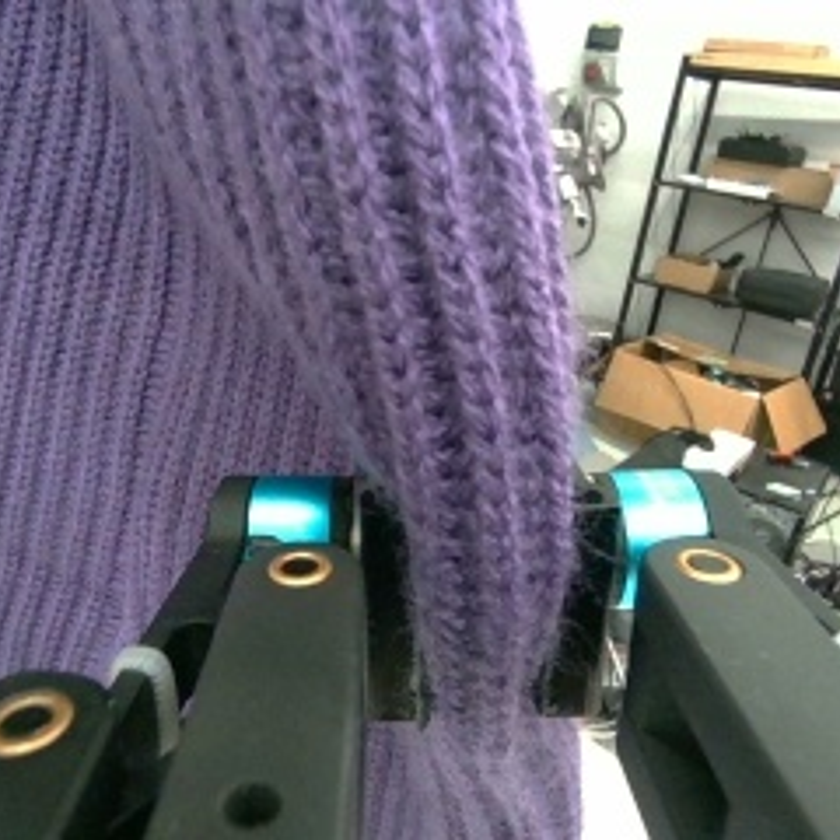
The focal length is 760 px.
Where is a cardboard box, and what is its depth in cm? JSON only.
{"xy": [659, 393], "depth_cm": 245.9}
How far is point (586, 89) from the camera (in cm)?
317.2
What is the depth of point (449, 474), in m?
0.080
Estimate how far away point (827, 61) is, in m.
2.391
